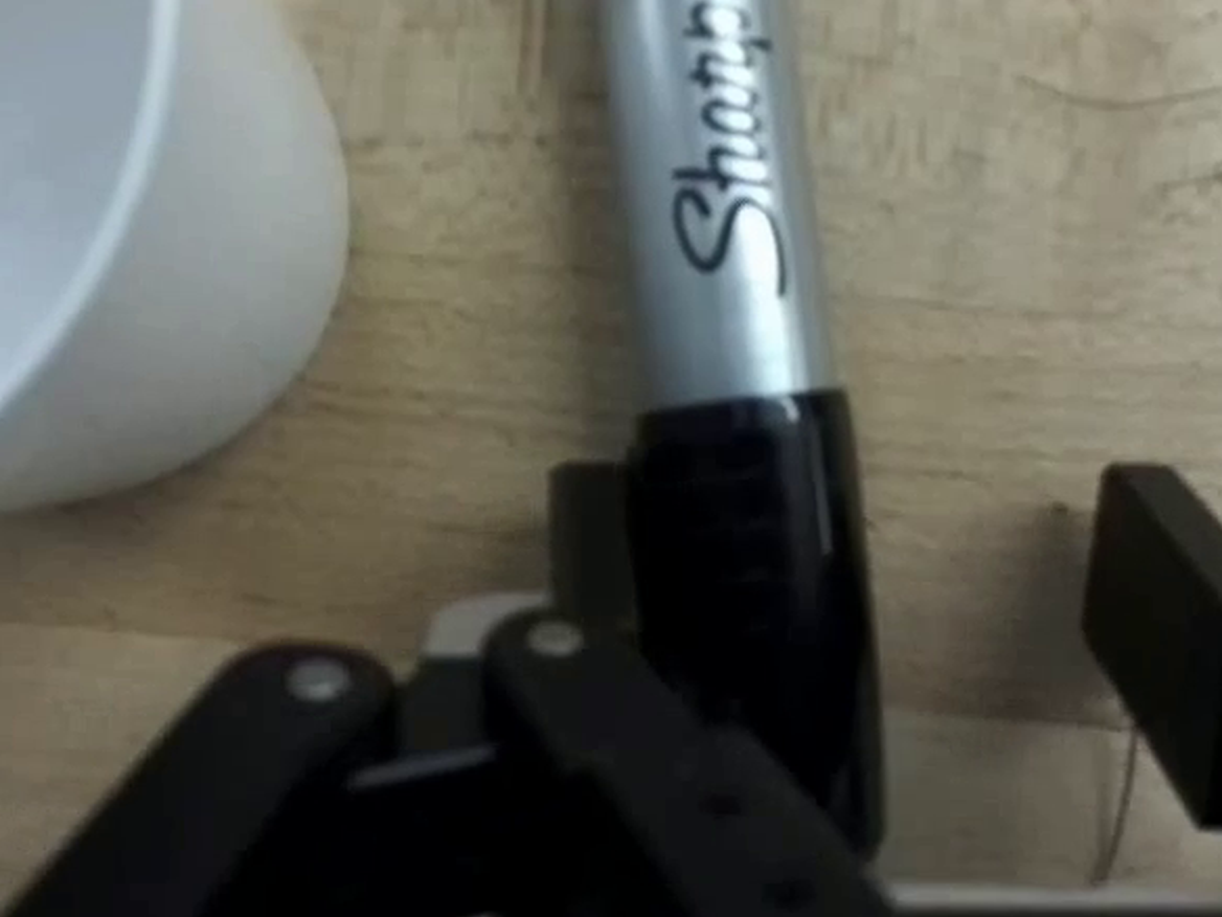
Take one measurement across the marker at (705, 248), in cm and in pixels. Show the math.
Real size: about 1.9 cm
Edge pixels: (630, 255), (816, 238)
Apparent size = sqrt((816 - 630)^2 + (255 - 238)^2) = 187 px
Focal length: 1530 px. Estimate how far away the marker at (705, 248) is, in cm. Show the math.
Distance = focal length * real size / apparent size = 1530 * 1.9 / 187 = 15.5 cm
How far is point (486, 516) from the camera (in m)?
0.177
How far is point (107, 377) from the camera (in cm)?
11.1
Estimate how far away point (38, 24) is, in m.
0.171
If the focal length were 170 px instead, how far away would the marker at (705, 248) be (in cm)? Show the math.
Distance = focal length * real size / apparent size = 170 * 1.9 / 187 = 1.7 cm
